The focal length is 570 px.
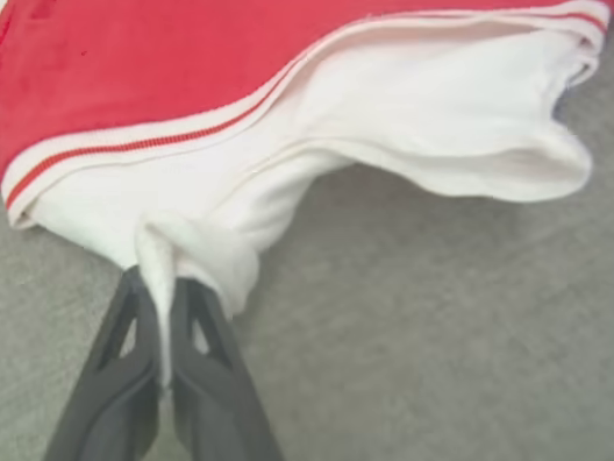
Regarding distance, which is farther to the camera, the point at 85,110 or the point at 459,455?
the point at 85,110

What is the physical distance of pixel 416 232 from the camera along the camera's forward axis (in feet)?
0.508

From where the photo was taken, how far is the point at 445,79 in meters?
0.149

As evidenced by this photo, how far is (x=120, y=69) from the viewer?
182 millimetres

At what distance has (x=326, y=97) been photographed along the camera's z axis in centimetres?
14.9

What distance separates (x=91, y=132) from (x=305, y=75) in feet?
0.212

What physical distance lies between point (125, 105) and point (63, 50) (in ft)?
0.143

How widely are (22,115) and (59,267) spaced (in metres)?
0.056

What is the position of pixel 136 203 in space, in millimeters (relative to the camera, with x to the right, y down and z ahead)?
(-44, -7, 145)

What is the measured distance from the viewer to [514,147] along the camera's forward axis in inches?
5.49

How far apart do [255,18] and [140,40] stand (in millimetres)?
40

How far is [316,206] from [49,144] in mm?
81

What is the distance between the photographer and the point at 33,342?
0.139 metres

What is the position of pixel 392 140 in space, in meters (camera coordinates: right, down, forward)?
(0.019, -0.021, 0.139)

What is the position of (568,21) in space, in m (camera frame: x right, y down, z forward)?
(0.067, -0.054, 0.163)

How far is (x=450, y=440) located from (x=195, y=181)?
0.084m

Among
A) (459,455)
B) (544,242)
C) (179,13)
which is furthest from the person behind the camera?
(179,13)

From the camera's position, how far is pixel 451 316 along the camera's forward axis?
14.3 cm

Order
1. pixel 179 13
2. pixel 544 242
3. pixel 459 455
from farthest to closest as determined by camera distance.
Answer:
1. pixel 179 13
2. pixel 544 242
3. pixel 459 455

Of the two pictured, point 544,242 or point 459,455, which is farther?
point 544,242

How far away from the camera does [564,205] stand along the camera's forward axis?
0.518 ft

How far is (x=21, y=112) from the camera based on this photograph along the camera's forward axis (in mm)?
171

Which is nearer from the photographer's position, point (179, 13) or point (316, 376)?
point (316, 376)
